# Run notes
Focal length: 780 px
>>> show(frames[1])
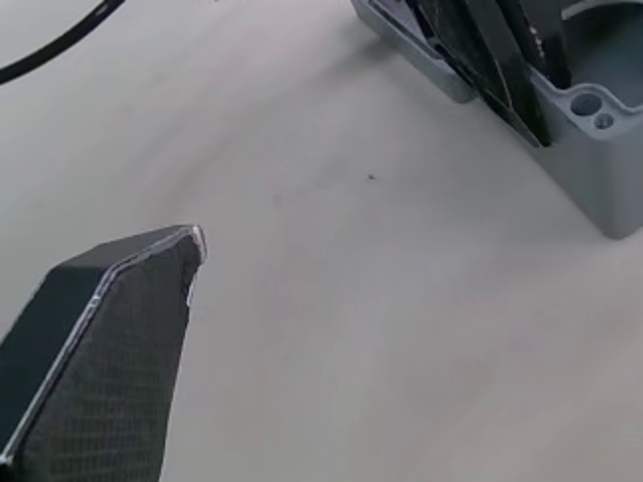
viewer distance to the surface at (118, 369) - 0.077 m
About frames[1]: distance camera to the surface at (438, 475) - 0.193 m
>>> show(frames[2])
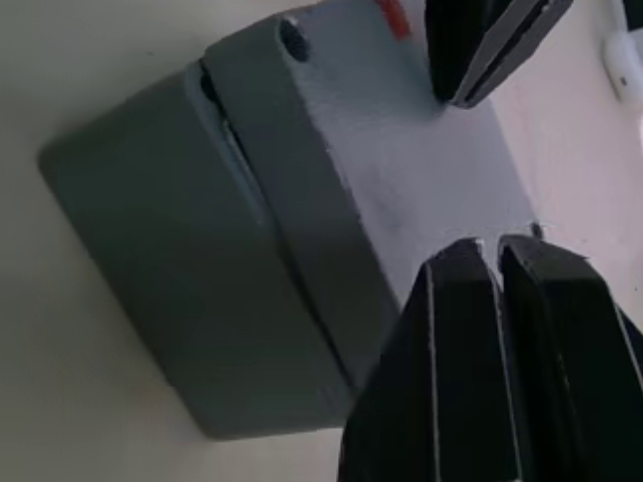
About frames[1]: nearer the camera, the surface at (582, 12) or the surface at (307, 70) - The surface at (582, 12)
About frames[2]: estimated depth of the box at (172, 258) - 0.138 m
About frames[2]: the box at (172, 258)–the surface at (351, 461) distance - 0.081 m
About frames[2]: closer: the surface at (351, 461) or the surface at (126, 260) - The surface at (351, 461)
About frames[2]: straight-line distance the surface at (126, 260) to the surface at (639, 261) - 0.417 m
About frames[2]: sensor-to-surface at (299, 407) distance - 0.141 m
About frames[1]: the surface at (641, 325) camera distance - 0.194 m
